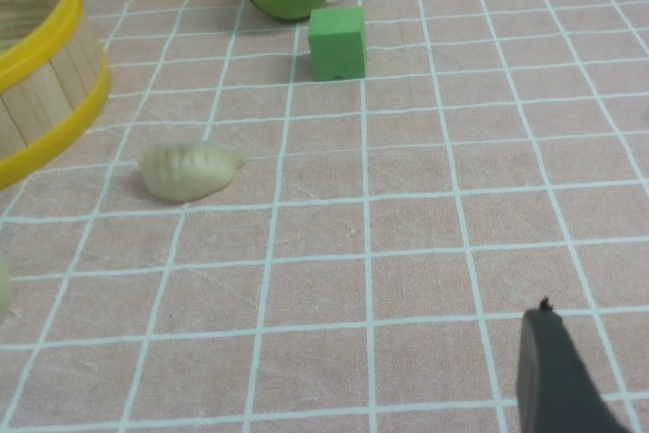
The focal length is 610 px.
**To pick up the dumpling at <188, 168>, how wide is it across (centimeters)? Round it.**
3 centimeters

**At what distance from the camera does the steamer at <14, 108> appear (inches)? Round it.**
13 inches

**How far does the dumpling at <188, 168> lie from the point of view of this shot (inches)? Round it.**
13 inches

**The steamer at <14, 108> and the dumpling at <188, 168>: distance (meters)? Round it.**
0.10 meters

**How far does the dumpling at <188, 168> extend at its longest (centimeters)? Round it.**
5 centimeters

